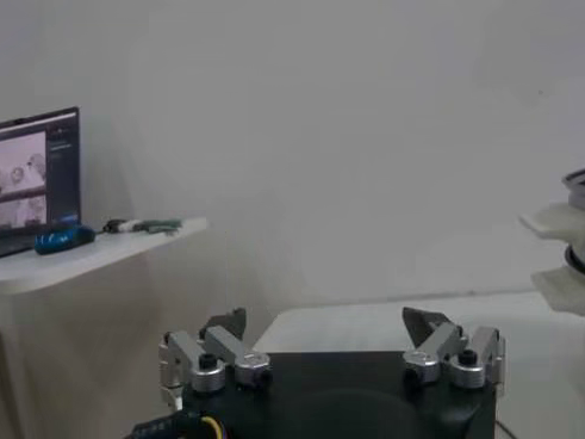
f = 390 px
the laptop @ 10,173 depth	75.6 centimeters
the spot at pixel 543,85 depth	59.7 centimeters
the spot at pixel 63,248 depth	51.1 centimeters
